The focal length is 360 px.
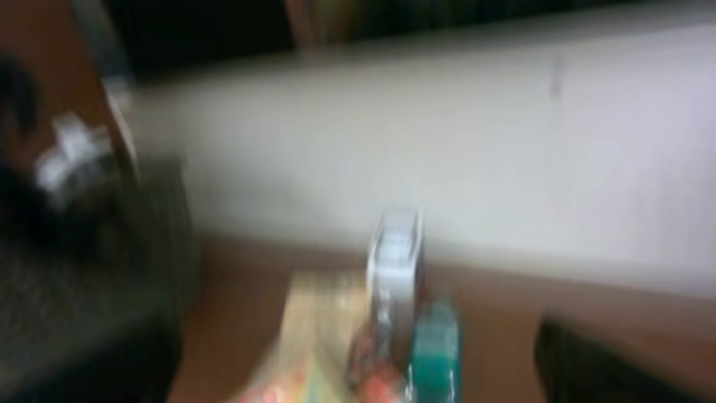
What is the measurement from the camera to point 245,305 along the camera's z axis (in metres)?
0.742

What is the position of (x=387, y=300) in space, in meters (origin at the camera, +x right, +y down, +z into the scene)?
(0.059, 0.181, 0.655)

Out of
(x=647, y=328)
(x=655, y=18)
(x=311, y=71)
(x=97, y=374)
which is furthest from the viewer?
(x=311, y=71)

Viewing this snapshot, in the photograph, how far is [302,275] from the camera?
80.7 centimetres

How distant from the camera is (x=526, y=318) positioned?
59.7 cm

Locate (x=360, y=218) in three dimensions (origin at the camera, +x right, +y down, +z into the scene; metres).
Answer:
(0.013, 0.041, 0.789)

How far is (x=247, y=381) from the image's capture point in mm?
560

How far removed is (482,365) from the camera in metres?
0.524

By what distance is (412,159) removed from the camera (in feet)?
2.227

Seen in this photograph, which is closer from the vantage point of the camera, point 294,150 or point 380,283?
point 380,283

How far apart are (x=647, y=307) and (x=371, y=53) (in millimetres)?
621

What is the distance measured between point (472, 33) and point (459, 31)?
2.2 cm

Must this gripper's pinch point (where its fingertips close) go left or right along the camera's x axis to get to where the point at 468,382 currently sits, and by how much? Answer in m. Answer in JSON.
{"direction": "right", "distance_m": 0.158}

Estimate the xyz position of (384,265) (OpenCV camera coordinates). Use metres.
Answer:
(0.055, 0.122, 0.675)

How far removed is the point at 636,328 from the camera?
0.546 meters

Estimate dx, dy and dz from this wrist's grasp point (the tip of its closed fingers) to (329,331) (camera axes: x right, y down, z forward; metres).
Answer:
(-0.041, 0.181, 0.499)

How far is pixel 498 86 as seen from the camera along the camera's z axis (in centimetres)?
56.6

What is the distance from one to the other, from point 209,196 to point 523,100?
791 mm

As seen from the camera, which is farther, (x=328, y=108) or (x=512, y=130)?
(x=328, y=108)

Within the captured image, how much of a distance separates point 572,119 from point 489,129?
0.119 meters

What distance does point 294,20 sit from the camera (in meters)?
0.708

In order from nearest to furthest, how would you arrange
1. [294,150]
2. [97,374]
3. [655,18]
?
[97,374] → [655,18] → [294,150]

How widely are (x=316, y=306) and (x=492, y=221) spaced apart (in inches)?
13.96

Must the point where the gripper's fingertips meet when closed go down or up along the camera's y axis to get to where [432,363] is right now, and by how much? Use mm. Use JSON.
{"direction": "down", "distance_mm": 190}

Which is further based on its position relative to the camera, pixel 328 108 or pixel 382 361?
pixel 328 108

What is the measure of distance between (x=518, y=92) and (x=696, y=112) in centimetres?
22.1

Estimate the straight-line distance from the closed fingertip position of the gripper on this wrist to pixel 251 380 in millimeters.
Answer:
552
